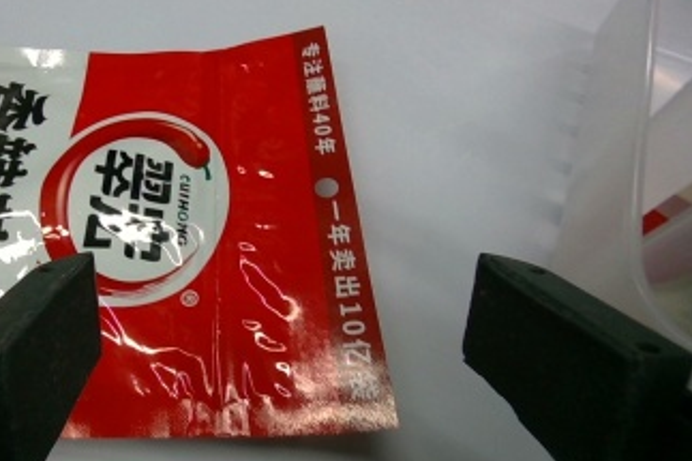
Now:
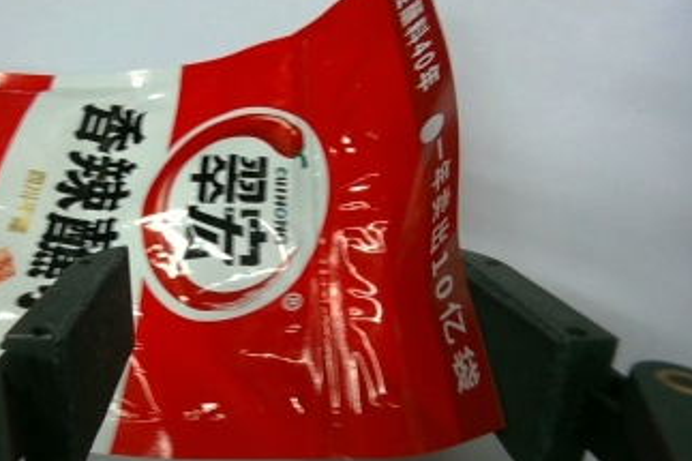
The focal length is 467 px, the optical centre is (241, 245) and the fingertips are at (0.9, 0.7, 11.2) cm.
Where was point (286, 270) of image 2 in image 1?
[185, 268]
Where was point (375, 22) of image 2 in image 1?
[284, 79]
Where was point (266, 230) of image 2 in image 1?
[168, 230]
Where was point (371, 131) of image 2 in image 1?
[273, 168]
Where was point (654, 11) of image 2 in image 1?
[489, 76]
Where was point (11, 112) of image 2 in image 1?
out of view
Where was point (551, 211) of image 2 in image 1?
[406, 229]
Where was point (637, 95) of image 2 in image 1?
[473, 141]
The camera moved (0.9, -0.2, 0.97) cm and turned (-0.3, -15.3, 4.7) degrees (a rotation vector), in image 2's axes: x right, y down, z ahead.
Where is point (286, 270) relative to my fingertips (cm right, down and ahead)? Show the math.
Same point in image 1: (185, 268)
Lens distortion: small
With the camera's turn undone = (185, 268) rotated by (0.3, 15.3, -4.7) degrees = (312, 265)
Parallax in x = 312 − 286 = 26 px
Pixels from centre = 312 − 241 = 71 px
Depth = (focal length × move right − pixels from centre × move ahead) / parallax = (467 × 0.9 − 71 × 0.97) / 26 = (420.3 − 68.87) / 26 = 351.43 / 26 = 13.5 cm
Right of the camera = (x − centre x) × depth / focal length = (286 − 241) × 13.5 / 467 = 1.3 cm
Down from the camera = (y − centre y) × depth / focal length = (270 − 245) × 13.5 / 467 = 0.7 cm
From the fingertips = (right, down, depth) − fingertips = (1.3, 0.7, 13.5) − (0.9, 0.7, 11.2) = (0.4, 0.0, 2.3) cm
Between the fingers? no
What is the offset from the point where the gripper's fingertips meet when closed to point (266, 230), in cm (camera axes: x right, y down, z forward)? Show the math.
Same point in image 1: (168, 230)
Lens distortion: small
With the camera's turn undone = (168, 230) rotated by (0.3, 15.3, -4.7) degrees = (292, 229)
Parallax in x = 292 − 266 = 26 px
Pixels from centre = 292 − 241 = 51 px
Depth = (focal length × move right − pixels from centre × move ahead) / parallax = (467 × 0.9 − 51 × 0.97) / 26 = (420.3 − 49.47) / 26 = 370.83 / 26 = 14.3 cm
Right of the camera = (x − centre x) × depth / focal length = (266 − 241) × 14.3 / 467 = 0.8 cm
Down from the camera = (y − centre y) × depth / focal length = (230 − 245) × 14.3 / 467 = -0.5 cm
From the fingertips = (right, down, depth) − fingertips = (0.8, -0.5, 14.3) − (0.9, 0.7, 11.2) = (-0.1, -1.2, 3.1) cm
Between the fingers? no
